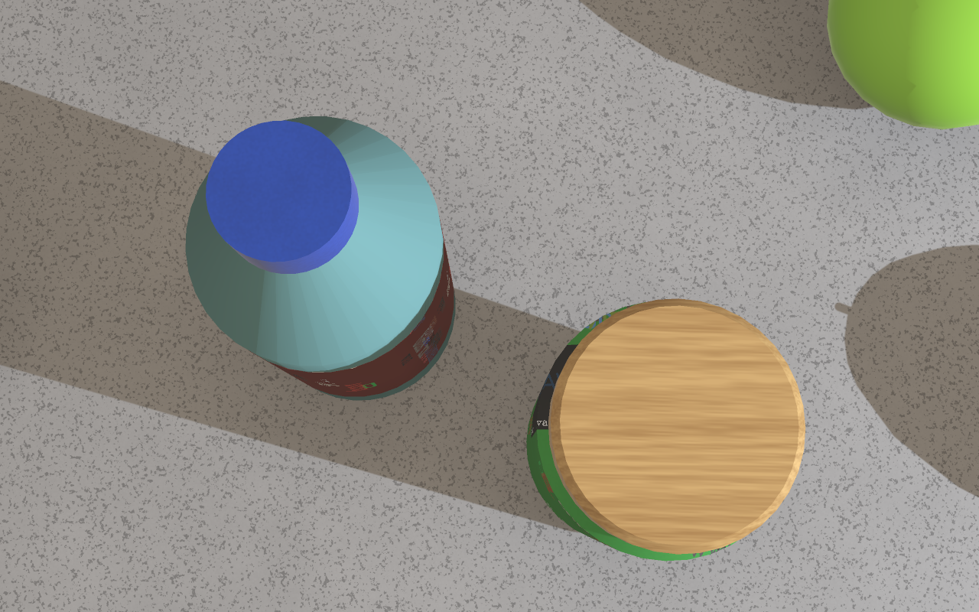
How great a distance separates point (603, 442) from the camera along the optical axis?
0.833 feet

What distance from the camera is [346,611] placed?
0.363 m

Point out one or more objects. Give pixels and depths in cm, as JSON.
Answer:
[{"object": "jar", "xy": [667, 430], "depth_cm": 25.4}]

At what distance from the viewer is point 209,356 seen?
376mm

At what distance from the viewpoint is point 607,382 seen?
0.256m

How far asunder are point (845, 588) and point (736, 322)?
14.8cm

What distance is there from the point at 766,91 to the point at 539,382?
0.128 metres

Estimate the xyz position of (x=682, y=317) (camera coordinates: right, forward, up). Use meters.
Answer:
(0.044, 0.259, -0.003)

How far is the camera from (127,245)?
1.255ft

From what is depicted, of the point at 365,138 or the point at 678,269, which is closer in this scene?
the point at 365,138

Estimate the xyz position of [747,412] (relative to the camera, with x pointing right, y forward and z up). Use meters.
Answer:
(0.058, 0.255, -0.024)

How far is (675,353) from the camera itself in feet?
0.844

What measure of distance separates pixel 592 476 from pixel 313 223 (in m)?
0.083

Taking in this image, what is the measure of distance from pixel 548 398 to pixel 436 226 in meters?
0.050

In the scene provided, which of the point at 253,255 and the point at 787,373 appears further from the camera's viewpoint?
the point at 787,373

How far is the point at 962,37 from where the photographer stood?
0.327 metres

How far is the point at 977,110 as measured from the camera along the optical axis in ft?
1.130

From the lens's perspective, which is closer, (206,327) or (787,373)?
(787,373)
